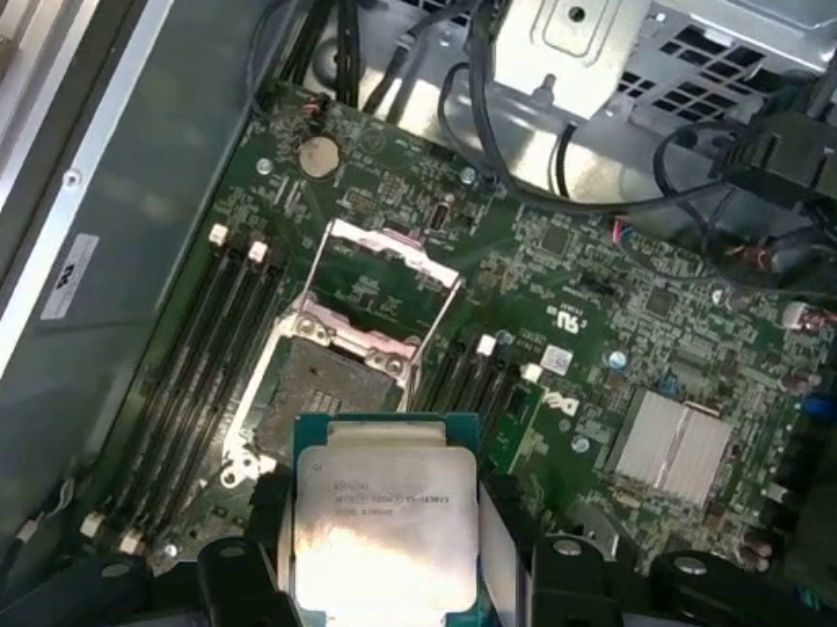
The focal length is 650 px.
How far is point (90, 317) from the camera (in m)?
0.24
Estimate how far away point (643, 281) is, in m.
0.32
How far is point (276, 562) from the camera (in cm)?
11.5
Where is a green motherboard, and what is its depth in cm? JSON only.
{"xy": [602, 351], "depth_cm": 31.3}
